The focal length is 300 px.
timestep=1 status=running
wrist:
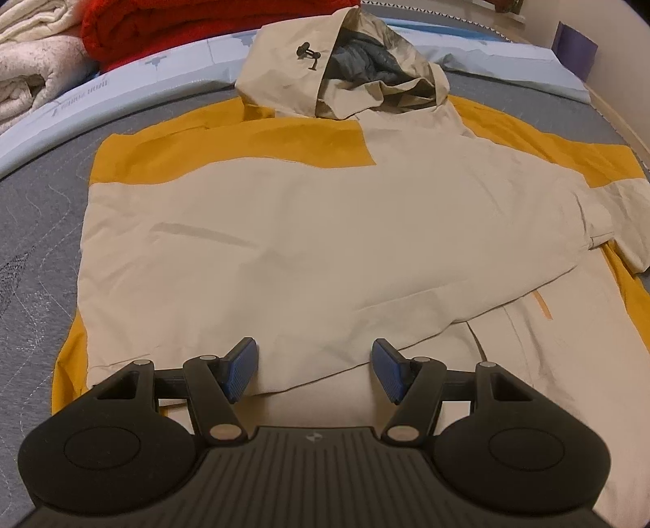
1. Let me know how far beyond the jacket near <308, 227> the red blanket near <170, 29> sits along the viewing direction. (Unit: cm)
19.5 cm
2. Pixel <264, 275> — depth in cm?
20.5 cm
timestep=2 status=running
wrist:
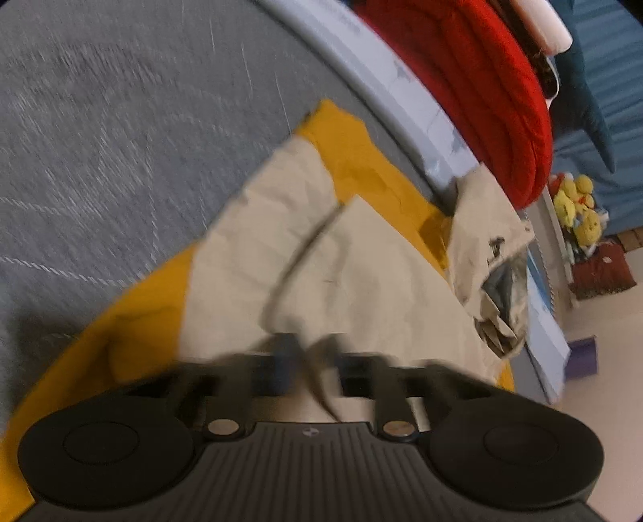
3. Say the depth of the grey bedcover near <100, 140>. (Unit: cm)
14.4 cm
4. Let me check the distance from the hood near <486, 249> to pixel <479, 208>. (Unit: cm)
5.4 cm
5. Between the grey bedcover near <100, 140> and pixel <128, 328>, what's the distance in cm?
11.9 cm
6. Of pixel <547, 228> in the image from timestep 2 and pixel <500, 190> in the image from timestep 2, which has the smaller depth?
pixel <500, 190> in the image from timestep 2
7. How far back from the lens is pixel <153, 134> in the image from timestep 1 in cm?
27.6 cm
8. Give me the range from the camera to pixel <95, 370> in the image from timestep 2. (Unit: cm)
11.1 cm
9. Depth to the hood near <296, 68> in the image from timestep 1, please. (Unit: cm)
28.7 cm
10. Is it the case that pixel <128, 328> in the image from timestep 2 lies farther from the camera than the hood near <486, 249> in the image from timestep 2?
no
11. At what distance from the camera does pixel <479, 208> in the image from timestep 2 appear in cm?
33.8 cm
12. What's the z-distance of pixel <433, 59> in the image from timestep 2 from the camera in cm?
44.3 cm
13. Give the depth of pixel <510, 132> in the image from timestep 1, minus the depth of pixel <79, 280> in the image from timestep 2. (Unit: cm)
21.0 cm
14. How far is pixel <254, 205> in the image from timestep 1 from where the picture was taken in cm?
22.9 cm
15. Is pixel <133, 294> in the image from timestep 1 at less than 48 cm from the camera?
yes
